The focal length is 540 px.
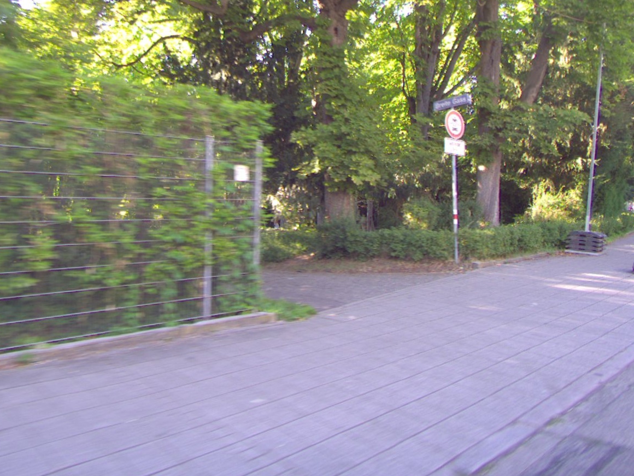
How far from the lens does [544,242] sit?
52.2 ft

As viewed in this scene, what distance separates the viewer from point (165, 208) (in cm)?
527

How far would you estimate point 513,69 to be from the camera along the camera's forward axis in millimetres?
21089

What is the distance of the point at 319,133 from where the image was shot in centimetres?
1426

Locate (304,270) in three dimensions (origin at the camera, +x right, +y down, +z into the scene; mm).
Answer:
(-321, 735, 13190)

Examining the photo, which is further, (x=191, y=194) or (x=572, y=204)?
(x=572, y=204)

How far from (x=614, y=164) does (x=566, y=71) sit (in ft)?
12.6

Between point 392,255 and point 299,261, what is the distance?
8.50 feet

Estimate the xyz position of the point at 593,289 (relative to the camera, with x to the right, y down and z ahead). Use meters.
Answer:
(4.41, 0.78, 9.68)

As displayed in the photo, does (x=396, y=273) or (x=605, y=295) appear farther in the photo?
(x=396, y=273)

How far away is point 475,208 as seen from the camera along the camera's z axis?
52.7 ft

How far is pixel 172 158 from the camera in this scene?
207 inches

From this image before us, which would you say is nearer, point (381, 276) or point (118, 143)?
point (118, 143)

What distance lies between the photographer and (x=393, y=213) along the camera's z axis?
21298 mm

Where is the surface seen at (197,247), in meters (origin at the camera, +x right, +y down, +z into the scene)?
(-1.24, 0.10, 5.54)

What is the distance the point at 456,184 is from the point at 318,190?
7868 millimetres

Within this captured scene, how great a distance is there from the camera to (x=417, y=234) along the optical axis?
12104 millimetres

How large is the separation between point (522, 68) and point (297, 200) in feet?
34.8

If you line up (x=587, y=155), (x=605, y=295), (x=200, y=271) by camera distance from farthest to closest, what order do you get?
1. (x=587, y=155)
2. (x=605, y=295)
3. (x=200, y=271)

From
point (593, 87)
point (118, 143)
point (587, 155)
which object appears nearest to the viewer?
point (118, 143)

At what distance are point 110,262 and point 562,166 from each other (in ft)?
70.7

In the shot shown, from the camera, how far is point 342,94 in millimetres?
14617

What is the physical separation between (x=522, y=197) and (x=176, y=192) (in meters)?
21.7
